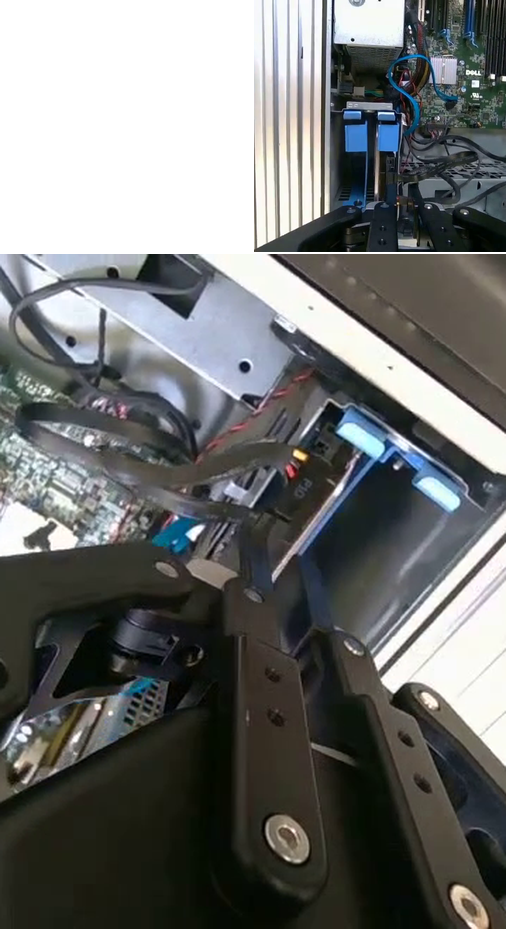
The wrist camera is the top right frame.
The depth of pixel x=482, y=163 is 355 mm.
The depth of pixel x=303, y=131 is 346 mm.
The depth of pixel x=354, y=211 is 102 mm.
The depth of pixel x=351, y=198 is 253 mm.
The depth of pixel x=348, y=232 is 95 mm.
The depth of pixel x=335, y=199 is 251 mm.
